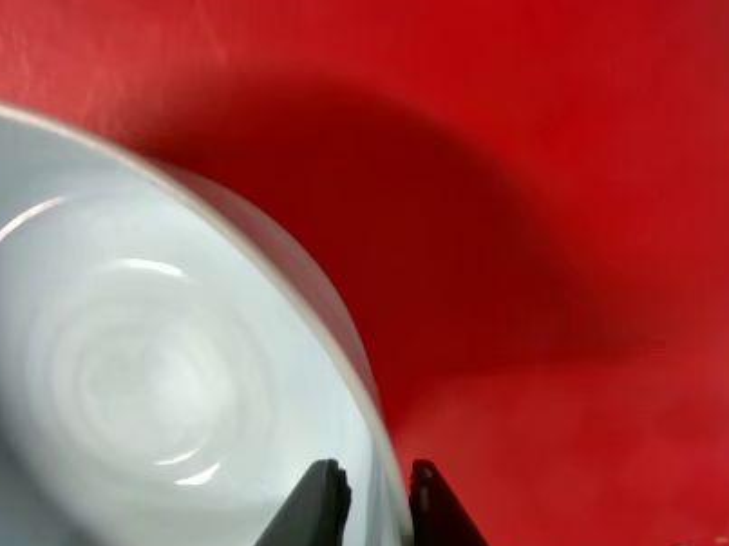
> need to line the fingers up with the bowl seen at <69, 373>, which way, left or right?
Confirmed: left.
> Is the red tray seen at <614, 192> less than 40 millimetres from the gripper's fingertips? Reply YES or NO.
NO
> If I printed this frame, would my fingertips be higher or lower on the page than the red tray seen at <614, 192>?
In the frame, the fingertips appear lower than the red tray seen at <614, 192>.
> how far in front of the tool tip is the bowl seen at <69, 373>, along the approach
That'd be 3 centimetres.
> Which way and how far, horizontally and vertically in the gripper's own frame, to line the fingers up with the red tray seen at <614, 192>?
You'd move 4 centimetres right and 4 centimetres up.
